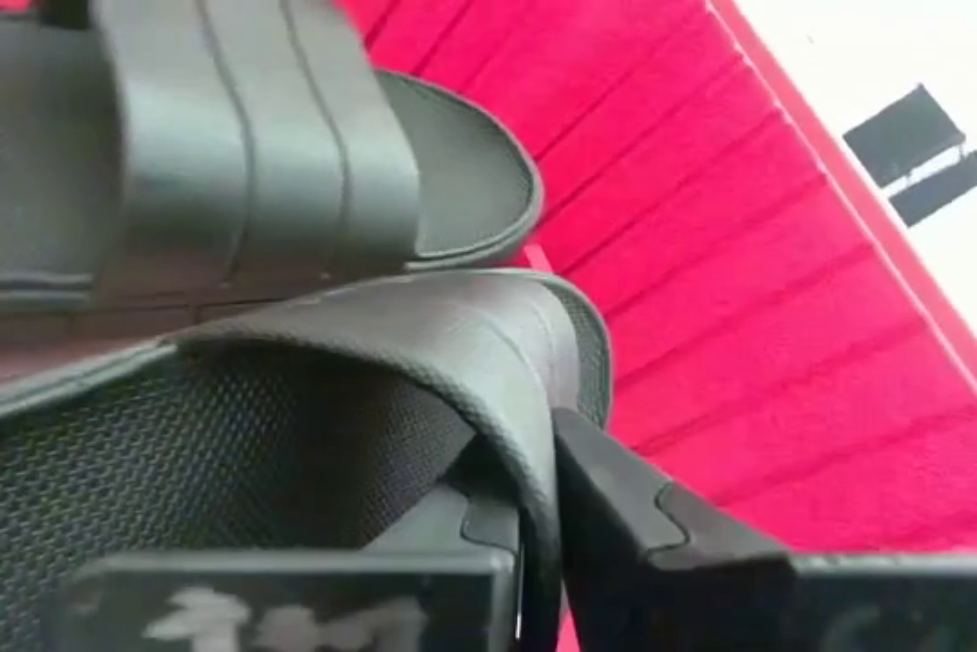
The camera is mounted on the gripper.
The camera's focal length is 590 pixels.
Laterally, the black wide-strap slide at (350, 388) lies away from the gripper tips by 3.6 cm left.
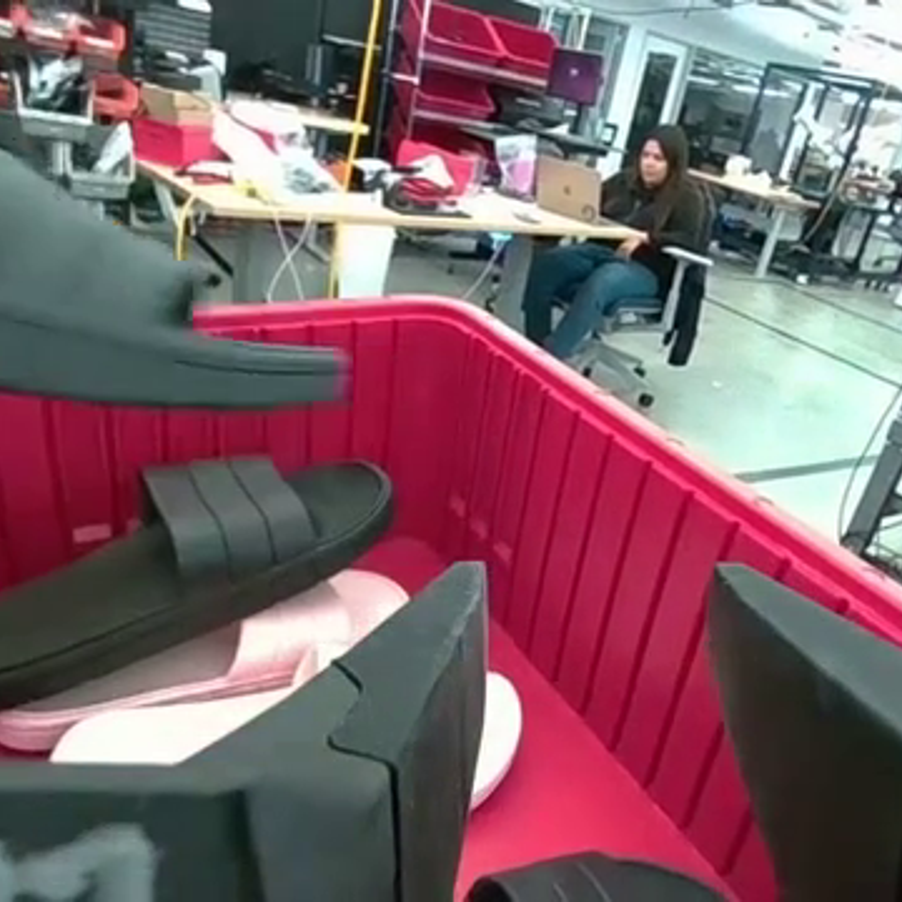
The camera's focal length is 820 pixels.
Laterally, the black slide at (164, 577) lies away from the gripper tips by 20.9 cm left.
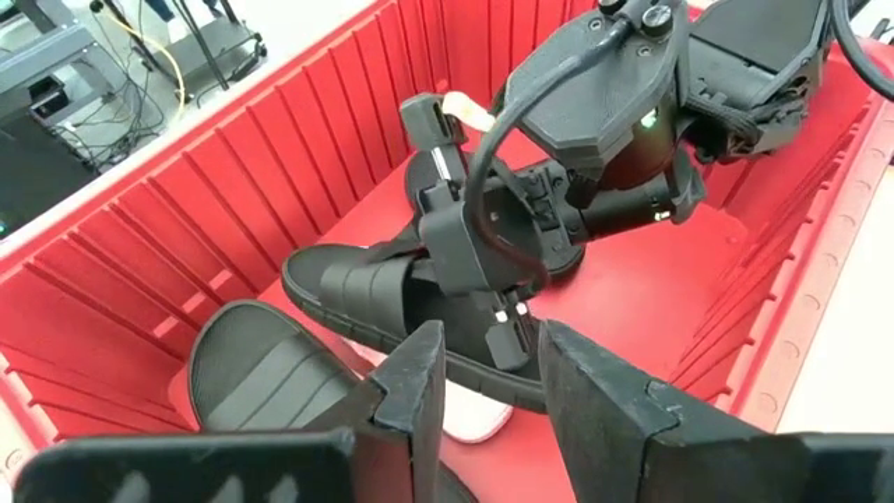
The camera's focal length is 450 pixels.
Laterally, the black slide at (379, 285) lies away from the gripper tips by 5.9 cm left.
